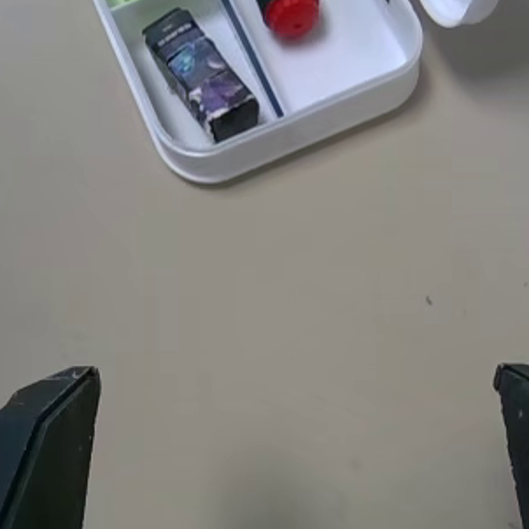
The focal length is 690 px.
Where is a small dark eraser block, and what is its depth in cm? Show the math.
Location: (205, 70)
Edge pixels: (178, 94), (222, 60)
Size in pixels = √((222 − 178)² + (94 − 60)²) = 56 px
Real size ≈ 1.7 cm
Distance from the camera = focal length × real size ÷ size in pixels = 690 × 1.7 ÷ 56 = 20.9 cm
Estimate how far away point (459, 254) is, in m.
0.198
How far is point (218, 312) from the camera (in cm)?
20.0
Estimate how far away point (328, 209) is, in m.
0.205
